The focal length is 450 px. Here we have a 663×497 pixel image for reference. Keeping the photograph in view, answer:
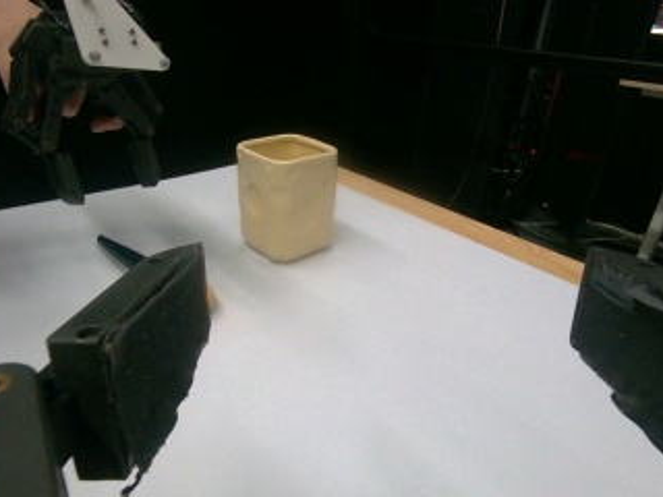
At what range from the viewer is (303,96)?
4.922 ft

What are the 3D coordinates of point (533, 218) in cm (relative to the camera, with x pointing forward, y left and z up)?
(209.5, -95.6, 14.2)

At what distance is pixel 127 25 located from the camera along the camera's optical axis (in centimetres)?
30.9

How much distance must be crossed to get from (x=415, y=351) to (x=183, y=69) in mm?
1166

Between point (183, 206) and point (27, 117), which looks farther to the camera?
point (183, 206)

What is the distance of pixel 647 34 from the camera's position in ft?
4.47

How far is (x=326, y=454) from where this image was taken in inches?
10.51

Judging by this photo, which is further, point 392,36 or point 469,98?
point 469,98

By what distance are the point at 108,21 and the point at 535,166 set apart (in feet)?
6.62

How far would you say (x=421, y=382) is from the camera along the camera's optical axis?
321 millimetres

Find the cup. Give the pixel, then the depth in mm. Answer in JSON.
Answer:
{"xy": [286, 193], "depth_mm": 418}

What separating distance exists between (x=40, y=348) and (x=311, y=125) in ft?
4.39

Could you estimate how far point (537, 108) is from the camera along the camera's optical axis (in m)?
1.97

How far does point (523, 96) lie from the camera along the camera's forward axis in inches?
74.99

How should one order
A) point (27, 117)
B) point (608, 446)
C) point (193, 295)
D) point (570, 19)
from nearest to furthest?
point (193, 295) → point (608, 446) → point (27, 117) → point (570, 19)

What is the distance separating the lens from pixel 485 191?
5.697ft

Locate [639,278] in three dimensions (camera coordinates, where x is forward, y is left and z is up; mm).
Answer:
(78, -55, -5)

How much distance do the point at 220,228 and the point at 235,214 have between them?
0.04 m

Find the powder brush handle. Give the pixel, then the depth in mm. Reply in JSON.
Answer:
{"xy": [121, 249], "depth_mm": 445}
